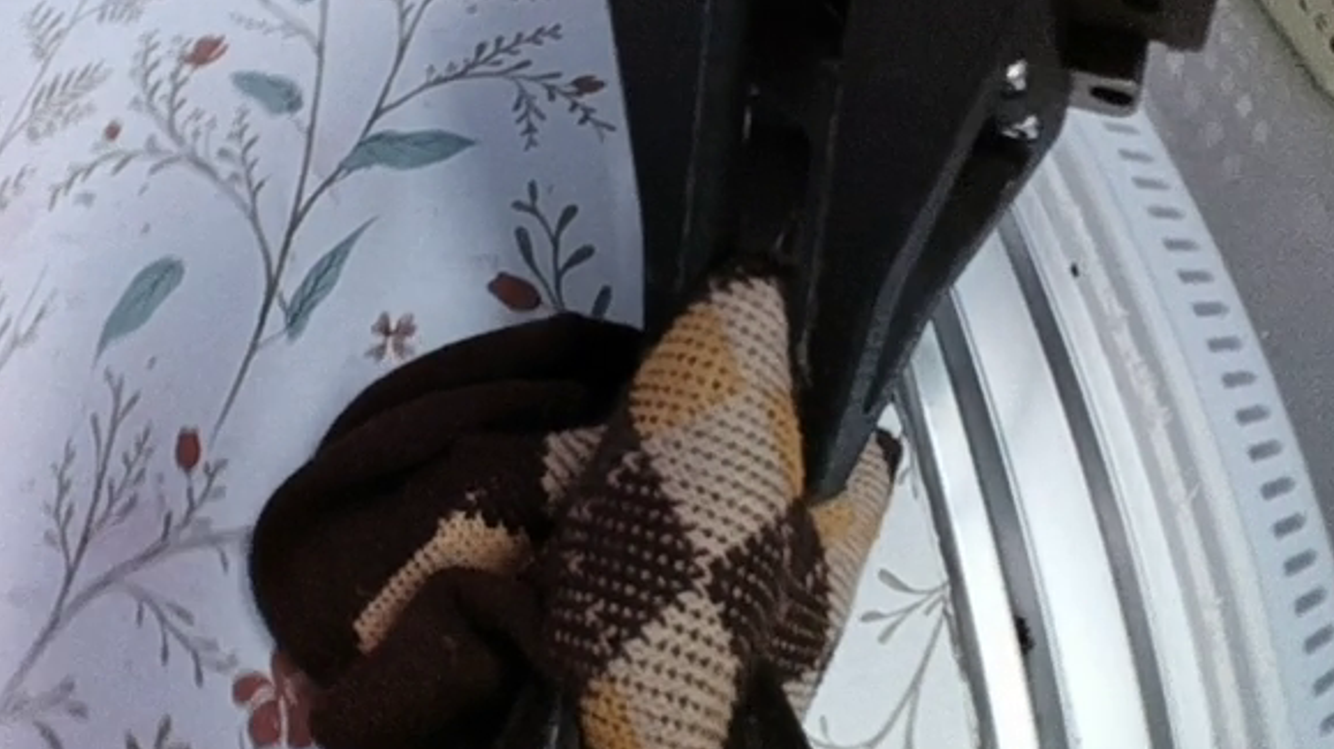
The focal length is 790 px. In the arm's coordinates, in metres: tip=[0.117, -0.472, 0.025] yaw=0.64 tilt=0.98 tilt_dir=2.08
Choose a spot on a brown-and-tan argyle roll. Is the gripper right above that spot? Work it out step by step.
Brown-and-tan argyle roll: pixel (630, 551)
Going straight down, the gripper lands at: (654, 691)
Offset right in the picture ≈ -0.007 m
Offset up in the picture ≈ 0.015 m
Picture right, in the arm's axes = (cos(yaw), sin(yaw)) = (cos(0.64), sin(0.64)) = (0.802, 0.597)
Picture up, in the arm's axes = (-sin(yaw), cos(yaw)) = (-0.597, 0.802)
Move = offset right · picture right + offset up · picture up = -0.007 · (0.802, 0.597) + 0.015 · (-0.597, 0.802) = (-0.015, 0.008) m
Target = tip + move = (0.117, -0.472) + (-0.015, 0.008) = (0.102, -0.464) m
Length of the move = √((-0.015)² + 0.008²) = 0.017 m
Lined up (within 0.02 m)? 0.017 < 0.02, so yes
